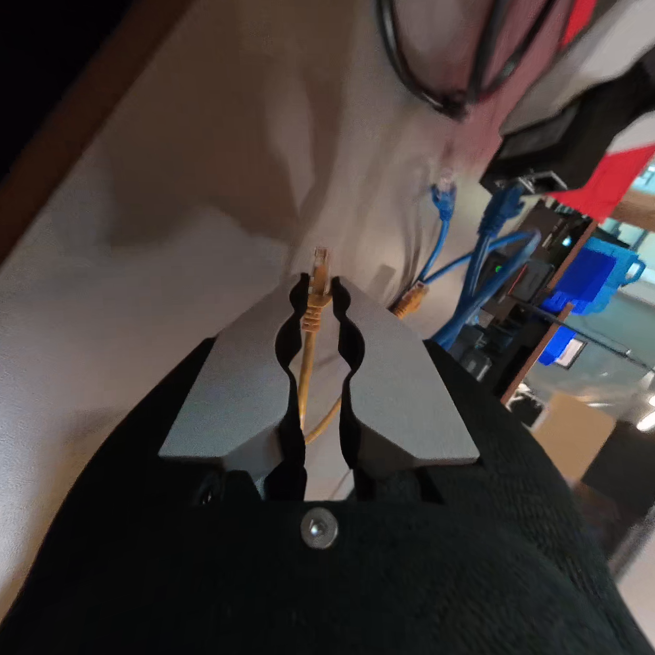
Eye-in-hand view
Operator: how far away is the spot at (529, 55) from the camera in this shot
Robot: 224 mm from the camera.
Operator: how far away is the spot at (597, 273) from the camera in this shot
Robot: 1661 mm from the camera.
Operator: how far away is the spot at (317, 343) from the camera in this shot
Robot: 230 mm from the camera.
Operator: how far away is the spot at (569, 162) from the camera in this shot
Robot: 134 mm from the camera.
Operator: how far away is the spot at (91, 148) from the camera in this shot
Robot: 76 mm from the camera.
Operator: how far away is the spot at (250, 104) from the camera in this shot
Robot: 98 mm from the camera.
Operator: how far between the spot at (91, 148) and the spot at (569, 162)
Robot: Just about 175 mm.
